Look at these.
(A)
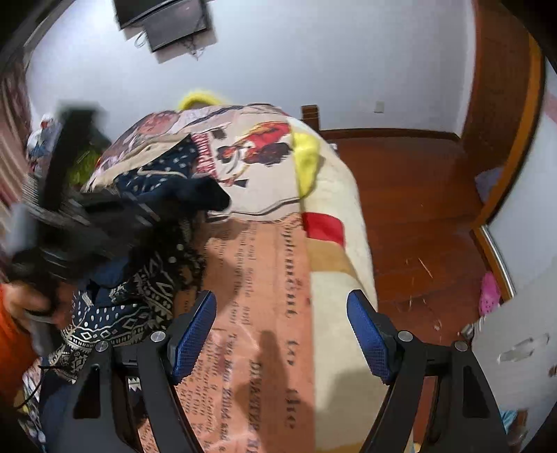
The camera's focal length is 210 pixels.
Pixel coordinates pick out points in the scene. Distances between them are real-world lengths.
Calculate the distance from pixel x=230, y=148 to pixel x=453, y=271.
Pixel x=230, y=148 and pixel x=453, y=271 sit about 98.0 cm from each other.
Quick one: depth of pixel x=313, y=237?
Pixel x=313, y=237 lies at roughly 33.3 cm from the camera.
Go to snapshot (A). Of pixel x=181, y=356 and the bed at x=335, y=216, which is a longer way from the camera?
Of the pair pixel x=181, y=356 and the bed at x=335, y=216, the one farther out is the bed at x=335, y=216.
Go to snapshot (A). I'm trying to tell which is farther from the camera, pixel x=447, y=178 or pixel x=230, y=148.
Of the pair pixel x=447, y=178 and pixel x=230, y=148, the one farther out is pixel x=447, y=178.
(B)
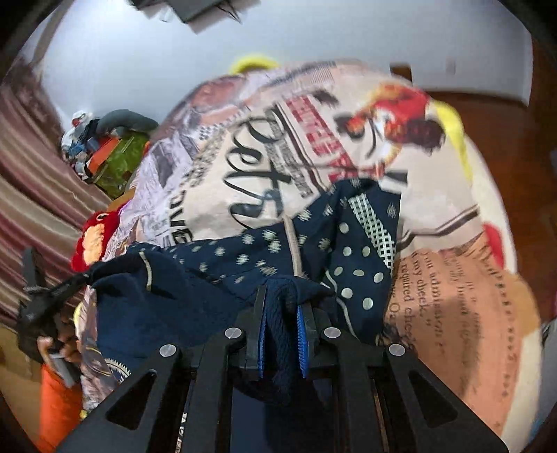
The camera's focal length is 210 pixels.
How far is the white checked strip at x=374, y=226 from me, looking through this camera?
Along the camera's viewing axis, the white checked strip at x=374, y=226 is 14.6 cm out.
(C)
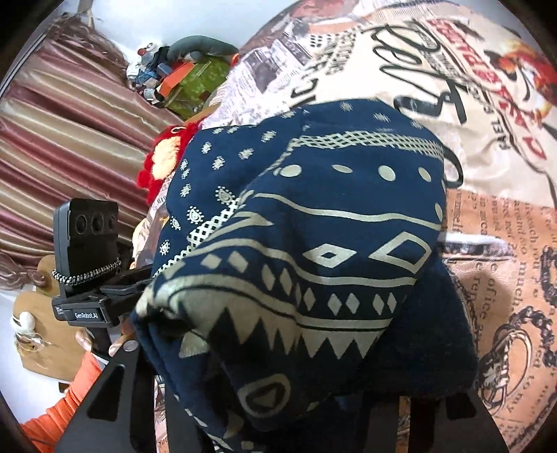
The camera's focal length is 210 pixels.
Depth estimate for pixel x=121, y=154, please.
Looking through the camera, pixel x=121, y=154 is about 125.1 cm away.
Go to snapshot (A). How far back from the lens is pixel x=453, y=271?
The depth at pixel x=453, y=271 is 71.4 cm.
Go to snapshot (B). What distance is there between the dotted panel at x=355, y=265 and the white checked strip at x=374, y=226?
The Euclidean distance from the dotted panel at x=355, y=265 to the white checked strip at x=374, y=226 measures 3.2 cm.
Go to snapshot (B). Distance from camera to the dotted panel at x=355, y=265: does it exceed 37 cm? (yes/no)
no
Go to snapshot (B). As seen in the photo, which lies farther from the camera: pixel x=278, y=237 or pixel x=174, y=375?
Comparing how far pixel x=278, y=237 and pixel x=174, y=375 are from the camera, the farther is pixel x=278, y=237.
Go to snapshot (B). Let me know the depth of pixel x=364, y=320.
Along the camera's viewing axis, pixel x=364, y=320 is 12.2 cm out.
